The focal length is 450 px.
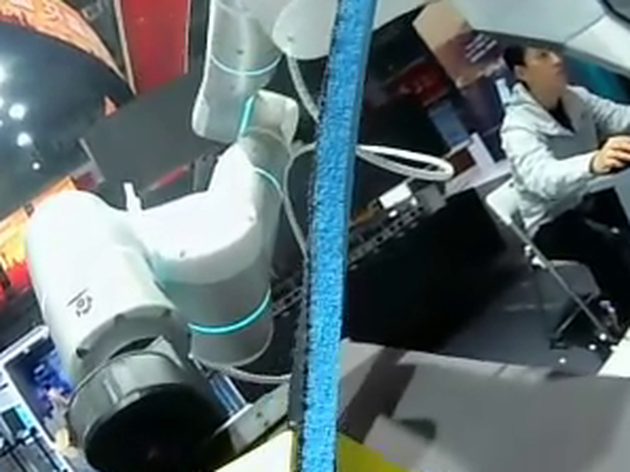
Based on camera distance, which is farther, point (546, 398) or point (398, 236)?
point (398, 236)

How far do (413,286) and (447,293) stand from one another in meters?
0.25

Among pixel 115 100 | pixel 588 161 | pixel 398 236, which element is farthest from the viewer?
pixel 115 100

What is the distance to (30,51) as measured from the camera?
12.746 feet

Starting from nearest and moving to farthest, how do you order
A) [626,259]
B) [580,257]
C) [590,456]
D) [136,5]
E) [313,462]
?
[313,462] → [590,456] → [626,259] → [580,257] → [136,5]

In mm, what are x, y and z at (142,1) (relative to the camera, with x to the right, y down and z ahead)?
(-1803, -2479, 3977)

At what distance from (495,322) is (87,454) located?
2.50 m

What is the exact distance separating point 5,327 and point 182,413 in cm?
614.8

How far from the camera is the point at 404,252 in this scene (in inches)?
102.66

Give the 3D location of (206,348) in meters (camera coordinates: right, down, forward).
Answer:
(-0.099, 0.100, 0.388)

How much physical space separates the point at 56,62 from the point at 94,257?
5273 mm

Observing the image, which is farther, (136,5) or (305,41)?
(136,5)

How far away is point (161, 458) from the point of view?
0.669ft

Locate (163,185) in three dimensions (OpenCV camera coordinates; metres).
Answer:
(-0.833, -0.289, 2.368)

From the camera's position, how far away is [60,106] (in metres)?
4.84

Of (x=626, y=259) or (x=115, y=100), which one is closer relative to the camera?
(x=626, y=259)

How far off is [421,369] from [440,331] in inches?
84.20

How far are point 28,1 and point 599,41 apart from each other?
460.4 centimetres

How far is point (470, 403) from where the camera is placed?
1.398 ft

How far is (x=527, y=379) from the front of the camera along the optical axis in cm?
39.7

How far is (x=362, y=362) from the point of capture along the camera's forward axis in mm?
759

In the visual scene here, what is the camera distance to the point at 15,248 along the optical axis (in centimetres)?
499.5

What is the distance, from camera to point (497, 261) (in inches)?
112.07
